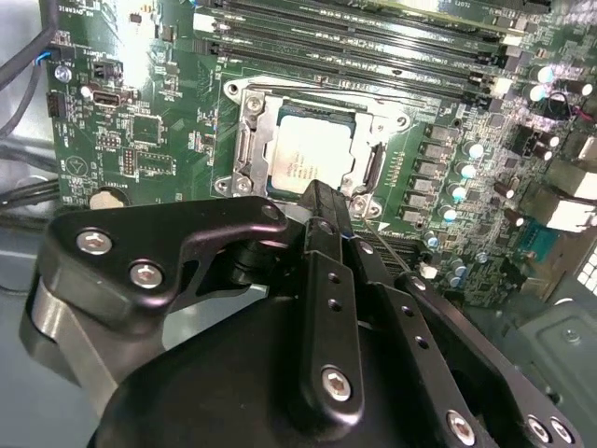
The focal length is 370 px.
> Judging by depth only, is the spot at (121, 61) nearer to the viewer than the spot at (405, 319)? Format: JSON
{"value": false}
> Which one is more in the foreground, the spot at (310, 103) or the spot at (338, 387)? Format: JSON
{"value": "spot at (338, 387)"}
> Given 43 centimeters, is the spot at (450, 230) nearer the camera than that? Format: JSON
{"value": true}
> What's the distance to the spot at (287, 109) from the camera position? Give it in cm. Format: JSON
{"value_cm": 20.1}
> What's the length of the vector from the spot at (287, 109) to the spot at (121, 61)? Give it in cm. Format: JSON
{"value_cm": 9.0}
